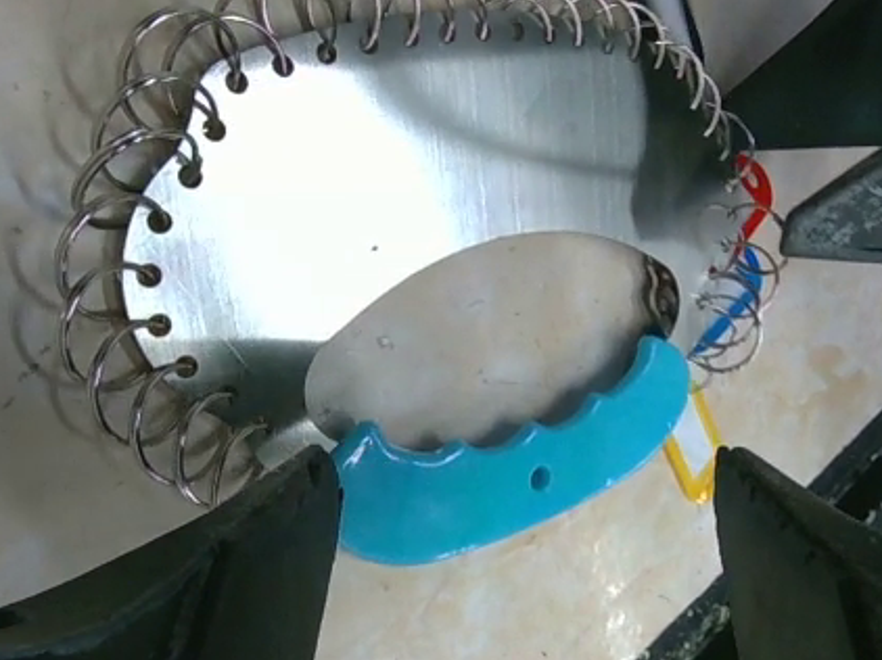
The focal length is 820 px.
The light-blue handle at (416, 508) lies roughly 4.3 centimetres from the fingertips.
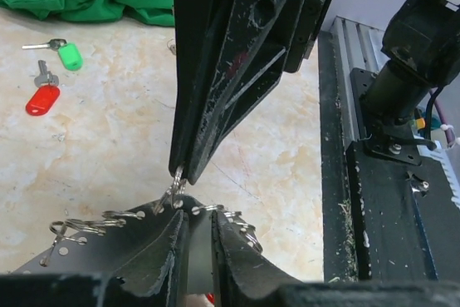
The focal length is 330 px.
The silver key at (55, 43) lies roughly 36.5 centimetres from the fingertips.
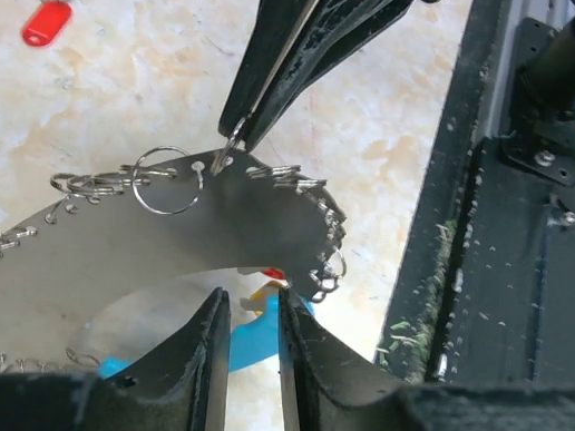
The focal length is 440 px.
The red-capped key at (51, 16) lies roughly 29.8 centimetres from the fingertips.
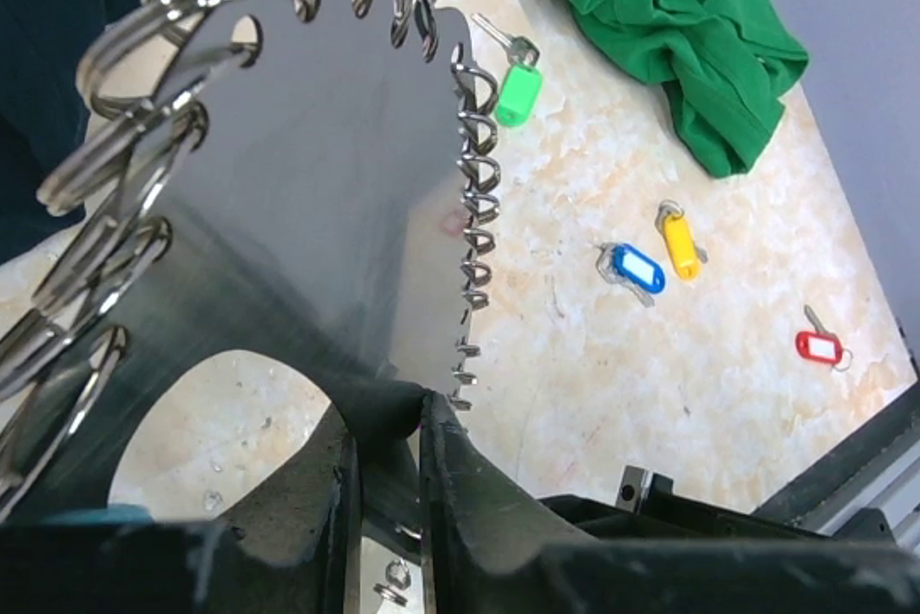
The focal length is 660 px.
The silver key at (523, 53) lies roughly 35.7 centimetres from the fingertips.
